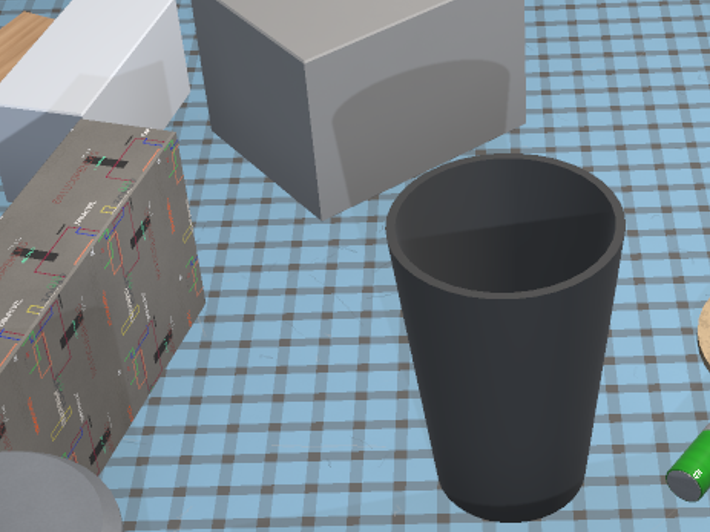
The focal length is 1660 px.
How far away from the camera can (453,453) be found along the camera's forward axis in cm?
54.5

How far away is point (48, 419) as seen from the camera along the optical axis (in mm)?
548

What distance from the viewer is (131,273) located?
592 mm

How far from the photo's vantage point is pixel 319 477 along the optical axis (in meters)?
0.583

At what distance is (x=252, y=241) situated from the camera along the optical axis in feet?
2.271

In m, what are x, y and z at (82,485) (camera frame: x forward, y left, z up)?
(0.419, 0.068, -0.055)

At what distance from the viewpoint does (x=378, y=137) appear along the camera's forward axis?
69.3cm

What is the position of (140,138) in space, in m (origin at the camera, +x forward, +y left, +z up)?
(0.607, 0.078, 0.046)

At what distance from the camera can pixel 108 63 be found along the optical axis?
28.00 inches

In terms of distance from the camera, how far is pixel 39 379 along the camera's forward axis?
53.8 cm

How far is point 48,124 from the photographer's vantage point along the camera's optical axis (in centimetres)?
69.0

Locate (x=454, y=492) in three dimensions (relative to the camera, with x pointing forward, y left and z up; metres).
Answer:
(0.562, -0.034, -0.077)

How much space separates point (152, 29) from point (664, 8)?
0.842ft
